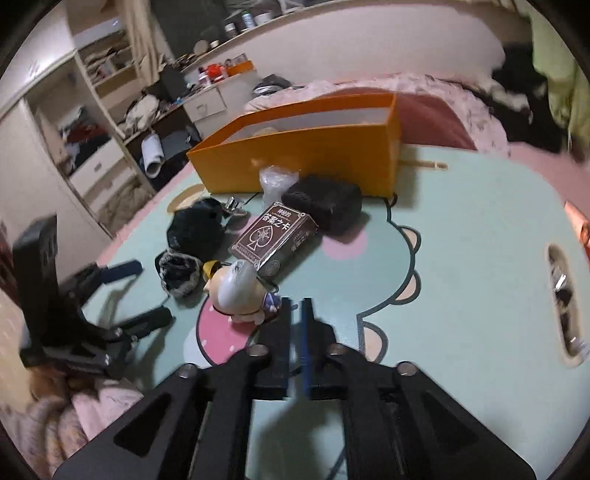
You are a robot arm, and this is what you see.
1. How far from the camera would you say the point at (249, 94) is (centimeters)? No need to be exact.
125 cm
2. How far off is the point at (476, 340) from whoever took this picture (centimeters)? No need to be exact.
9 cm
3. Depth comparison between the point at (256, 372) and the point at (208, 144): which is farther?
the point at (208, 144)
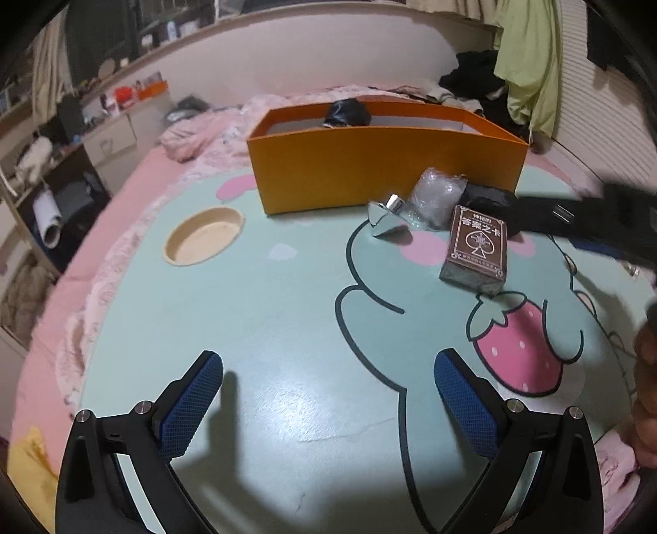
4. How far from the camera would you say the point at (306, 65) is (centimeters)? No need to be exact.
95 cm
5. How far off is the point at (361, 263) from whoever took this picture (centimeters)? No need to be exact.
16 cm
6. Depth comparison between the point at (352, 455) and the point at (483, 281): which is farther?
the point at (483, 281)
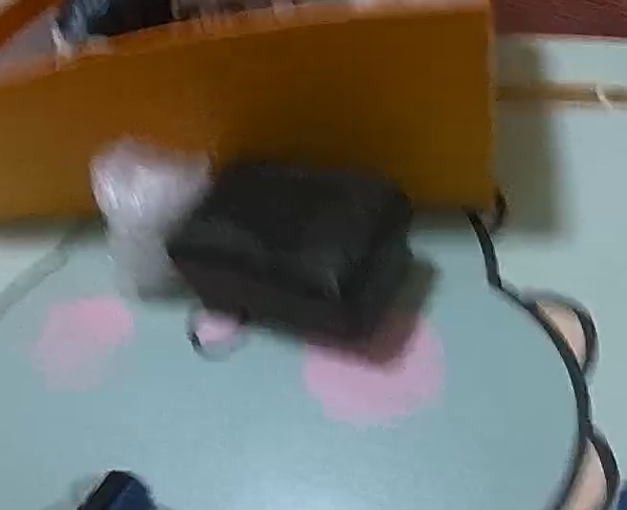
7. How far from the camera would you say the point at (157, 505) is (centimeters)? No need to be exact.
13 cm
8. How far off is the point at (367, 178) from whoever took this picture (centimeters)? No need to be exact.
15 cm
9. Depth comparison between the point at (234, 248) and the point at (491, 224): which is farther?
the point at (491, 224)
